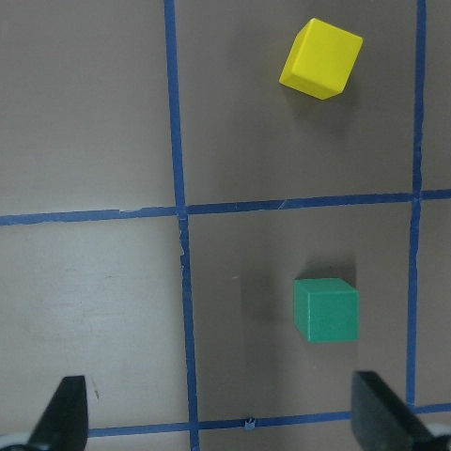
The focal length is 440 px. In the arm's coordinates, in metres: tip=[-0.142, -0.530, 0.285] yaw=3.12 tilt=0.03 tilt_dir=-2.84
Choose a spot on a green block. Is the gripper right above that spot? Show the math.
Green block: pixel (326, 303)
Spot straight below the gripper: (187, 253)
Offset right in the picture ≈ 0.129 m
Offset up in the picture ≈ -0.041 m
Picture right, in the arm's axes = (cos(yaw), sin(yaw)) = (cos(3.12), sin(3.12)) = (-1.000, 0.022)
Picture up, in the arm's axes = (-sin(yaw), cos(yaw)) = (-0.022, -1.000)
Move = offset right × picture right + offset up × picture up = 0.129 × (-1.000, 0.022) + (-0.041) × (-0.022, -1.000) = (-0.128, 0.044) m
Target = tip + move = (-0.142, -0.530) + (-0.128, 0.044) = (-0.270, -0.486) m
Distance to move = √((-0.128)² + 0.044²) = 0.135 m
Lined up (within 0.02 m)? 0.135 ≥ 0.02, so no
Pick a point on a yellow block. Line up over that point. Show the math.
Yellow block: pixel (324, 51)
Spot straight below the gripper: (187, 253)
Offset right in the picture ≈ 0.121 m
Offset up in the picture ≈ 0.186 m
Picture right, in the arm's axes = (cos(yaw), sin(yaw)) = (cos(3.12), sin(3.12)) = (-1.000, 0.022)
Picture up, in the arm's axes = (-sin(yaw), cos(yaw)) = (-0.022, -1.000)
Move = offset right × picture right + offset up × picture up = 0.121 × (-1.000, 0.022) + 0.186 × (-0.022, -1.000) = (-0.125, -0.183) m
Target = tip + move = (-0.142, -0.530) + (-0.125, -0.183) = (-0.267, -0.713) m
Distance to move = √((-0.125)² + (-0.183)²) = 0.222 m
Lined up to begin with (within 0.02 m)? 0.222 ≥ 0.02, so no
